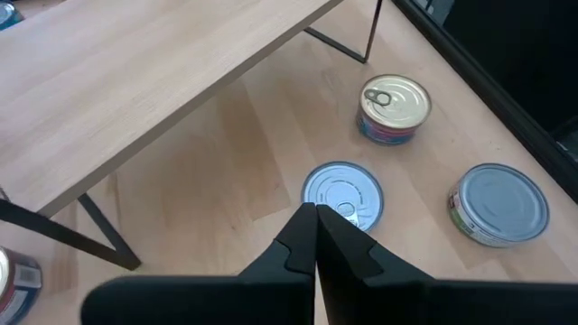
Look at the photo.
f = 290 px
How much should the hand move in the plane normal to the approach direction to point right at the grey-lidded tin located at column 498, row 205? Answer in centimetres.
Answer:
Shift 19.6 cm right and 8.4 cm down.
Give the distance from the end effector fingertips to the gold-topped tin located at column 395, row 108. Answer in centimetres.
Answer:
Estimated at 27.3 cm.
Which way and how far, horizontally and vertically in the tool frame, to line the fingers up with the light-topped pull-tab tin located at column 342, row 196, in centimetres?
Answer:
Shift 4.3 cm right and 8.1 cm down.
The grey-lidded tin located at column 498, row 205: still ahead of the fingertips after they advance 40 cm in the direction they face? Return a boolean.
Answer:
False
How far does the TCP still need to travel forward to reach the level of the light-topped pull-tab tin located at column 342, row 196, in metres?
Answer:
0.175 m.
